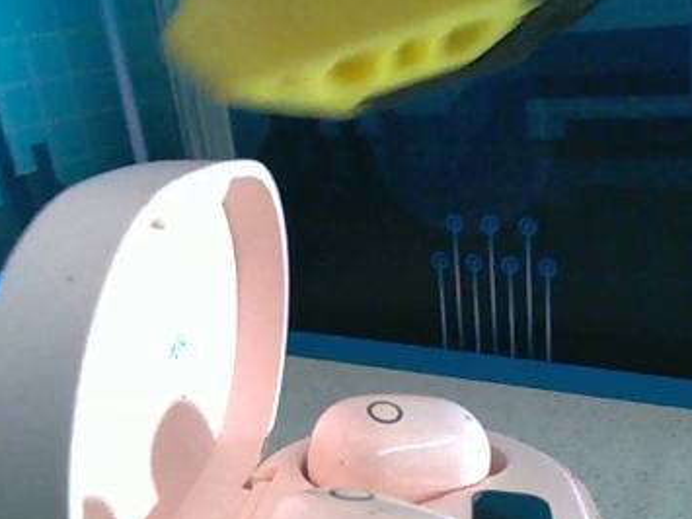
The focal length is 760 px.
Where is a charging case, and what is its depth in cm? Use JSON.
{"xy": [121, 488], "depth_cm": 7.2}
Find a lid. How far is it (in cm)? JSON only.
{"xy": [121, 395], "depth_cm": 7.3}
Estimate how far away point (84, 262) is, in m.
0.05
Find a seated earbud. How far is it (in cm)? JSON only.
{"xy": [412, 449], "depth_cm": 8.1}
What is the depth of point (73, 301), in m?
0.05
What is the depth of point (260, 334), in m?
0.10
